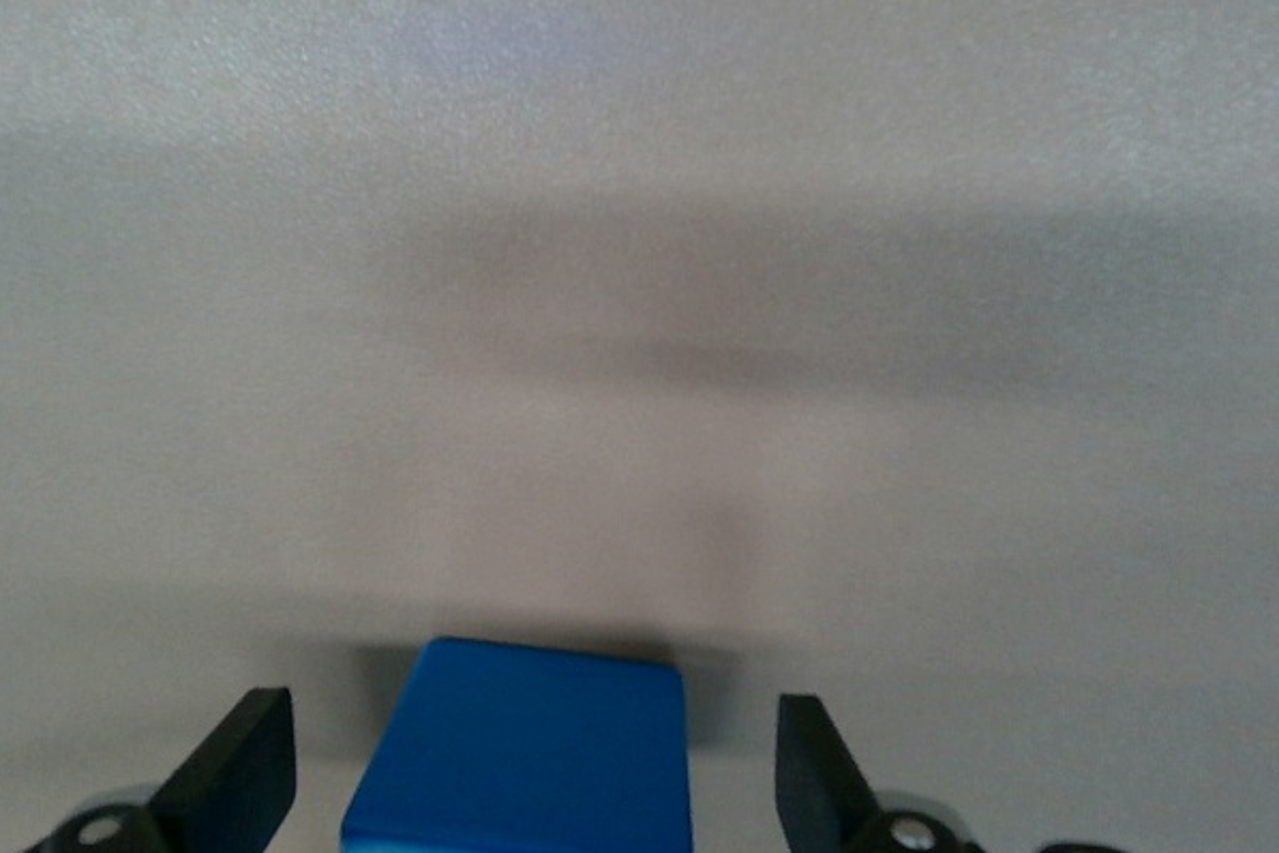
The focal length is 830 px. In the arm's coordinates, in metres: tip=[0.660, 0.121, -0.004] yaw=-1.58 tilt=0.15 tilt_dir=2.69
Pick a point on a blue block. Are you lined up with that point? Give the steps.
Blue block: at (523, 789)
Going straight down, the gripper lands at: (544, 714)
Gap right in the image ≈ 0.002 m
Gap up in the image ≈ 0.012 m, ignoring height (the point only appears below the landing spot because of the viewpoint)
Image right, in the arm's axes = (cos(yaw), sin(yaw)) = (cos(-1.58), sin(-1.58)) = (-0.009, -1.000)
Image up, in the arm's axes = (-sin(yaw), cos(yaw)) = (1.000, -0.009)
Move = gap right × image right + gap up × image up = 0.002 × (-0.009, -1.000) + 0.012 × (1.000, -0.009) = (0.012, -0.002) m
New position = tip + move = (0.660, 0.121) + (0.012, -0.002) = (0.672, 0.119) m
Distance to move = √(0.012² + (-0.002)²) = 0.012 m
Lined up (within 0.02 m)? 0.012 < 0.02, so yes
